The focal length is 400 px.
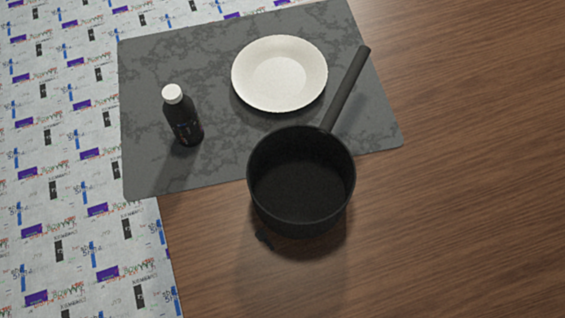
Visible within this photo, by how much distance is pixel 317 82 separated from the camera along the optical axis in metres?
0.786

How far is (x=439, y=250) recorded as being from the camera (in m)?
0.658

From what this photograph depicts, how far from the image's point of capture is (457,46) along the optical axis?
843 millimetres

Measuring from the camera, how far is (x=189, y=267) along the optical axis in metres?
0.648

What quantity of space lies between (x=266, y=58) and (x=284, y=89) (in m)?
0.087

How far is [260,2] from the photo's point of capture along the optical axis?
1801 millimetres

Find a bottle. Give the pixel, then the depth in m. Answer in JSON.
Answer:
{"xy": [182, 116], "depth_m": 0.655}

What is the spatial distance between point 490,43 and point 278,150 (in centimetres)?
50.8

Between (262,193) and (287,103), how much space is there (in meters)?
0.189

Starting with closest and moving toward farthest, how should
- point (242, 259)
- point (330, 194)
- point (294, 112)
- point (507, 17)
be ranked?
point (242, 259)
point (330, 194)
point (294, 112)
point (507, 17)

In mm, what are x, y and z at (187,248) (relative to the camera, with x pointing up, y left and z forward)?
(-152, 161, 662)

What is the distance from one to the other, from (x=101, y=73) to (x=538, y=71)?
1.526m

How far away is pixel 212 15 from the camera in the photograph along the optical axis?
1.774 metres

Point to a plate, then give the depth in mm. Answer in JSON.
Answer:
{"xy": [279, 73], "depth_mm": 813}

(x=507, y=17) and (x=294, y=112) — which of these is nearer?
(x=294, y=112)

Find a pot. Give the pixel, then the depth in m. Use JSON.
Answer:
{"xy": [305, 170], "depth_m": 0.716}

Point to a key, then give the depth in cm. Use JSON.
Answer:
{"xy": [264, 237], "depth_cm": 66.6}

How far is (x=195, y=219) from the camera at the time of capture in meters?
0.684

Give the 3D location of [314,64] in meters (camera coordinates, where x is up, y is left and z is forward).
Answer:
(0.191, -0.064, 0.809)

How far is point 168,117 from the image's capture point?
0.657 m

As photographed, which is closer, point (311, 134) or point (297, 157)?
point (311, 134)
